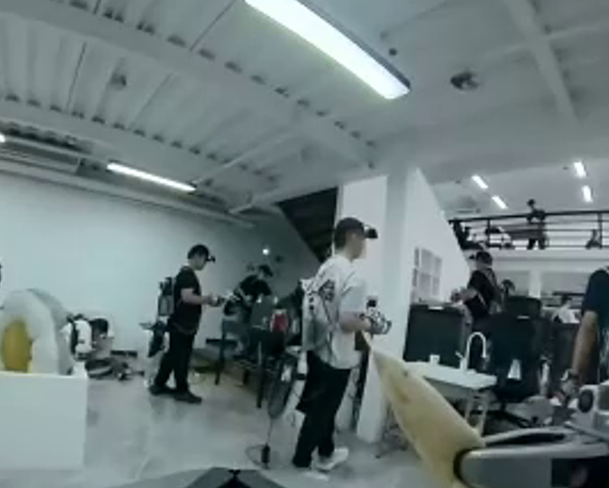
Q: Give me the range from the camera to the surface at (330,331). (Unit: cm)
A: approx. 199.1 cm
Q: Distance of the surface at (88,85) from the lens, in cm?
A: approx. 285.2 cm
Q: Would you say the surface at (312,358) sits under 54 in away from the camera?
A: no
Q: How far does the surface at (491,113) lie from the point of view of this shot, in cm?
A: approx. 293.0 cm
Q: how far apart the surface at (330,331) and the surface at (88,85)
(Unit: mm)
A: approx. 3186 mm
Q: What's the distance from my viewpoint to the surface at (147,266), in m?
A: approx. 5.120 m
